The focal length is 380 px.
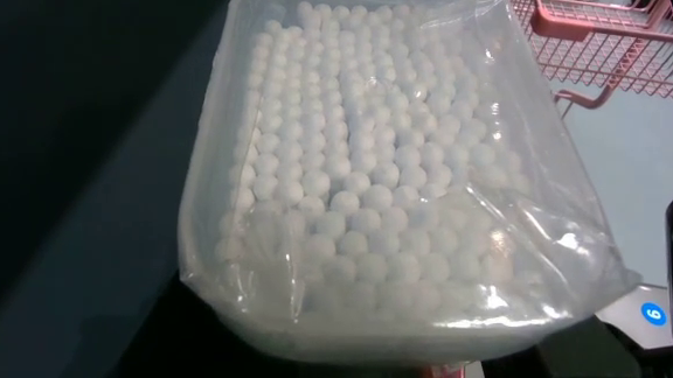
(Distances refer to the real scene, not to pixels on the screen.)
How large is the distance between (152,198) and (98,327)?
49mm

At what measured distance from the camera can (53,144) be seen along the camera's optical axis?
6.47 inches

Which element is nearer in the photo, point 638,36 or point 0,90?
point 0,90

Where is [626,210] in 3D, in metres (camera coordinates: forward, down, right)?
(1.146, 0.063, 0.845)

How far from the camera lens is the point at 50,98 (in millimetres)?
181

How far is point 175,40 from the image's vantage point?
21.0cm

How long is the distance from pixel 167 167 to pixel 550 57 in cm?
68.5

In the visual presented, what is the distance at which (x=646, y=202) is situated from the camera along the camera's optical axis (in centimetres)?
117.2

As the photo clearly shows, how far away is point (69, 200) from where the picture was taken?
149mm

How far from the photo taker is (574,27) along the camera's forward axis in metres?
0.60

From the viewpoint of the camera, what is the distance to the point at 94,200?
0.15 meters

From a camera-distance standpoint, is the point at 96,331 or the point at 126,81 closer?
the point at 96,331

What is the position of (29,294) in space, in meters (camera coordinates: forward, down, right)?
(0.130, 0.037, -0.106)

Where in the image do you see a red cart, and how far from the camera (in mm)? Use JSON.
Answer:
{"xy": [606, 37], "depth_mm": 614}

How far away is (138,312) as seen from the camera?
0.13 meters

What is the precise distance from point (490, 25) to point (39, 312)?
19.3 centimetres

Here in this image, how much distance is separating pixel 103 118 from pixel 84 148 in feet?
0.06

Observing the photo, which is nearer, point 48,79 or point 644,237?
point 48,79
